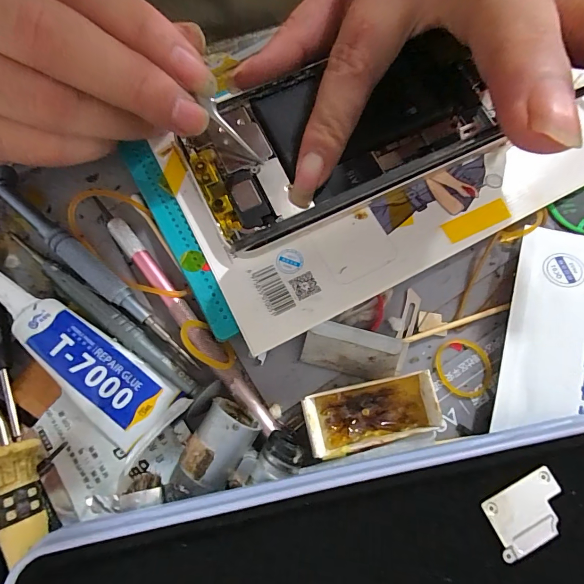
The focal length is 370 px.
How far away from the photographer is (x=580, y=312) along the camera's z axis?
144 mm

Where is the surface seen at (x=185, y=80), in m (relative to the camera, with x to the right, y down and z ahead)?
(-0.041, -0.081, 0.140)

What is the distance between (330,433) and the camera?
13.4cm

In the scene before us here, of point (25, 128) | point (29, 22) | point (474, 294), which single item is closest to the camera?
point (29, 22)

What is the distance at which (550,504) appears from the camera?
0.111m

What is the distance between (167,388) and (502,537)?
121 millimetres

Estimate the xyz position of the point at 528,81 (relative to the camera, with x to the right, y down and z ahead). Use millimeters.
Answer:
(52, -46, 81)

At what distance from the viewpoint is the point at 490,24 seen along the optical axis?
3.66 inches

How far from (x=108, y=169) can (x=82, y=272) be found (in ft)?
0.179

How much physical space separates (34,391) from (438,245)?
175 millimetres

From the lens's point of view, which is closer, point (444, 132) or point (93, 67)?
point (93, 67)

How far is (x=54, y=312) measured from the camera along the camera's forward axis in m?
0.141

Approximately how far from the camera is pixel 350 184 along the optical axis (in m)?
0.160

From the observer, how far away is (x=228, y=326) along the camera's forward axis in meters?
0.148

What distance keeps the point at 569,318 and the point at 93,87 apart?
0.633 ft

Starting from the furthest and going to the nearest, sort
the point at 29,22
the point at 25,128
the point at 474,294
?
the point at 474,294 > the point at 25,128 > the point at 29,22

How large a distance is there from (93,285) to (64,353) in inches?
1.18

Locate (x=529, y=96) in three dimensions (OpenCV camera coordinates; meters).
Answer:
(0.052, -0.042, 0.080)

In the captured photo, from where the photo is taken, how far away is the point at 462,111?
0.553 feet

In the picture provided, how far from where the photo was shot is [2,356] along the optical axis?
0.144 meters

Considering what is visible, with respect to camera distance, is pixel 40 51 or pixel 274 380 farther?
pixel 274 380

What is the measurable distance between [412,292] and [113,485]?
13.8cm
